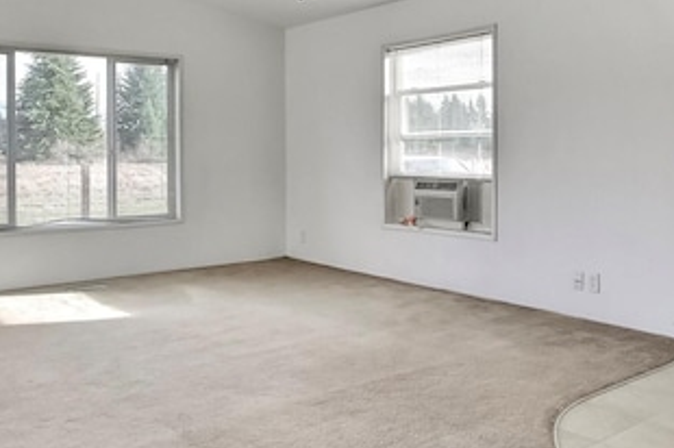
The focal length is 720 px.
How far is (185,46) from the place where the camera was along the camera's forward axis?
651cm

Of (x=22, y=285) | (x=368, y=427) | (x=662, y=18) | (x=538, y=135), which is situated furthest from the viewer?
(x=22, y=285)

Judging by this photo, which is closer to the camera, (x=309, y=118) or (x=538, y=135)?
(x=538, y=135)

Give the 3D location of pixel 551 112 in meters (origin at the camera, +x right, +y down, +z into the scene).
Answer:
(1.44, -0.76, 4.76)

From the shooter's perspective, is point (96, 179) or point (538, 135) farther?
point (96, 179)

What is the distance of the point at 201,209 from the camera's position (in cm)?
680

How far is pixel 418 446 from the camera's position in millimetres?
2823

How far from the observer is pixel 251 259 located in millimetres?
7146

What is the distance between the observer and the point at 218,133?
6.82 metres

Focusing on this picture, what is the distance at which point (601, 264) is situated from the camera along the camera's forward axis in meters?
4.58

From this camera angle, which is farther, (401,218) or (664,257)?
(401,218)

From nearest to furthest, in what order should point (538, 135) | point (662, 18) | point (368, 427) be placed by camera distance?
1. point (368, 427)
2. point (662, 18)
3. point (538, 135)

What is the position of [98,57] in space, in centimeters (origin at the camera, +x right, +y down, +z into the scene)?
(-207, -145, 616)

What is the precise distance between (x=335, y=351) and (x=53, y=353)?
61.6 inches

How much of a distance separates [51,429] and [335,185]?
402 centimetres

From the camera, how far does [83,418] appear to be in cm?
314

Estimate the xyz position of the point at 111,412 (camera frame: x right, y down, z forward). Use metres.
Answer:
(-0.97, 0.80, 3.21)

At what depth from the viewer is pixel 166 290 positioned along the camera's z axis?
19.0 feet

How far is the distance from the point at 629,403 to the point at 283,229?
14.9 ft

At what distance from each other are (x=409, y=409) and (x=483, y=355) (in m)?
0.91

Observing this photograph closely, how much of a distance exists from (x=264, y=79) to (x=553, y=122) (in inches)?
128

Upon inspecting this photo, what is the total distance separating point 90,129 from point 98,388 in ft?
10.7

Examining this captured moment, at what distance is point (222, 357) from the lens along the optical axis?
4.00 m
